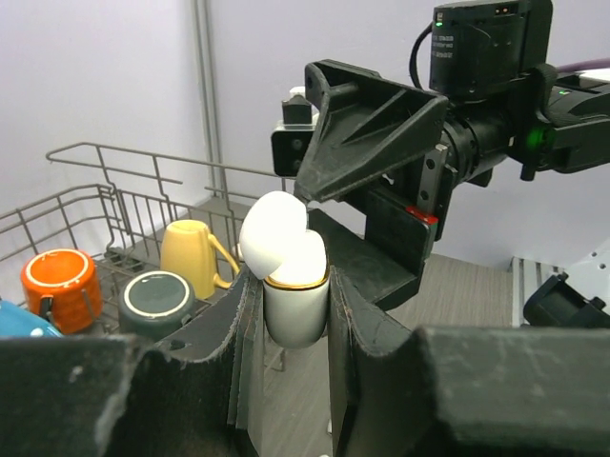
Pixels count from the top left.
the spot at pixel (x=52, y=200) depth from viewpoint:
23.8 in.
the spot at pixel (x=354, y=409) depth from viewpoint:
2.6 in.
the spot at pixel (x=292, y=49) depth from viewpoint:
29.5 in.
the spot at pixel (x=113, y=26) depth from viewpoint:
24.9 in.
the spot at pixel (x=531, y=355) depth from viewpoint:
1.3 in.
the spot at pixel (x=523, y=121) depth from viewpoint:
10.4 in.
camera-to-spot at pixel (x=171, y=118) distance:
31.4 in.
